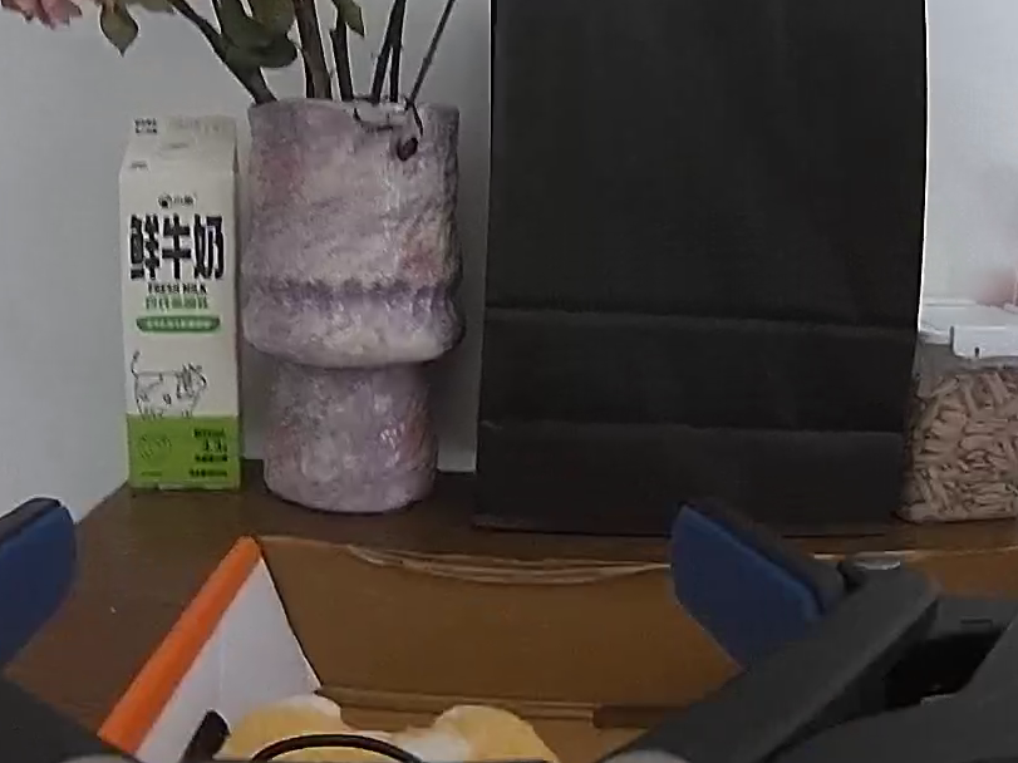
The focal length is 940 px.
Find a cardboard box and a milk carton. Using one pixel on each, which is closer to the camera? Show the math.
Cardboard box: pixel (588, 650), depth ~ 32.9 cm
Milk carton: pixel (177, 180), depth ~ 56.4 cm
Comparison: 32.9 < 56.4
Closer to the camera: cardboard box
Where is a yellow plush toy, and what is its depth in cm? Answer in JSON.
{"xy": [470, 734], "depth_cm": 23.3}
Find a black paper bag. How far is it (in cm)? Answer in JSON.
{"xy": [707, 186], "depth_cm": 49.9}
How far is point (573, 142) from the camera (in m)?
0.511
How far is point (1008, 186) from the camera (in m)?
0.559
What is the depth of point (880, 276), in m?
0.474
